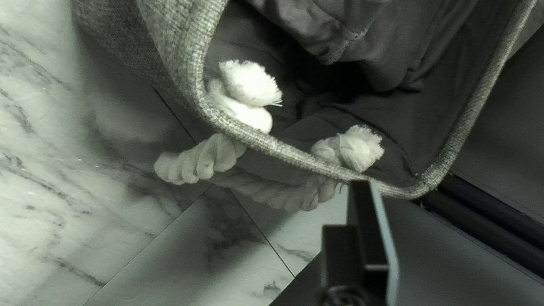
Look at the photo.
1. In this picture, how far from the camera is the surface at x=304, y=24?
330 mm
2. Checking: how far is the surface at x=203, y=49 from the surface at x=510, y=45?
203 mm
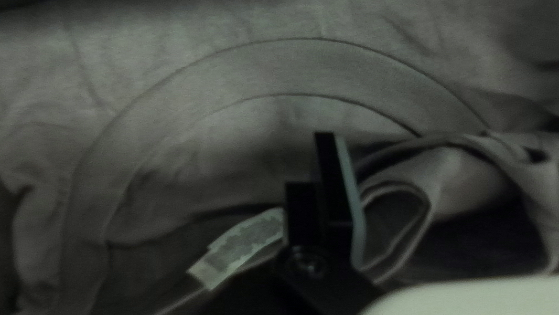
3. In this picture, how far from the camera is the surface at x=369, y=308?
79 mm
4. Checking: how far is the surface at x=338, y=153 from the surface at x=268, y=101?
81 mm
